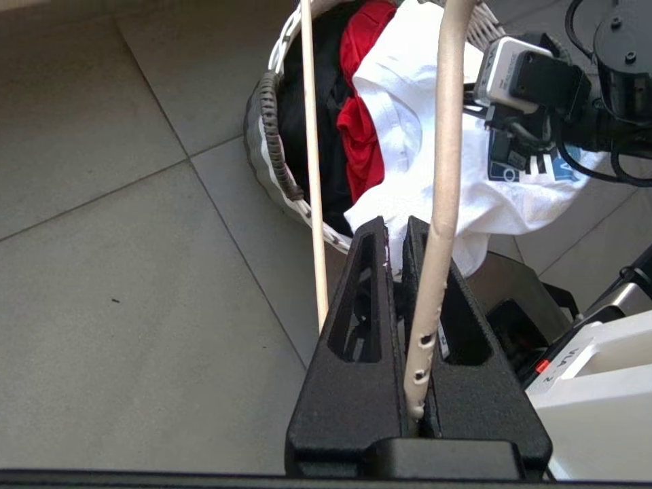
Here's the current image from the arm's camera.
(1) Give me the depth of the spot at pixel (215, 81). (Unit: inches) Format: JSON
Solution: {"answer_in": 29}
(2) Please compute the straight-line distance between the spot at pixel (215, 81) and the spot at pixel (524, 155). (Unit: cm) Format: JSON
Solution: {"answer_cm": 51}
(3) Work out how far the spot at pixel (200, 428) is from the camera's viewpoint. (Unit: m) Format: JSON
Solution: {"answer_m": 0.73}
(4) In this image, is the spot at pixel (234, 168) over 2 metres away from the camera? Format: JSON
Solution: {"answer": false}
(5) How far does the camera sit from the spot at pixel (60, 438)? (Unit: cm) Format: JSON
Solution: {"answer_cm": 65}
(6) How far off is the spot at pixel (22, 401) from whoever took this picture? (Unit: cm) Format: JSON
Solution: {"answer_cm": 63}
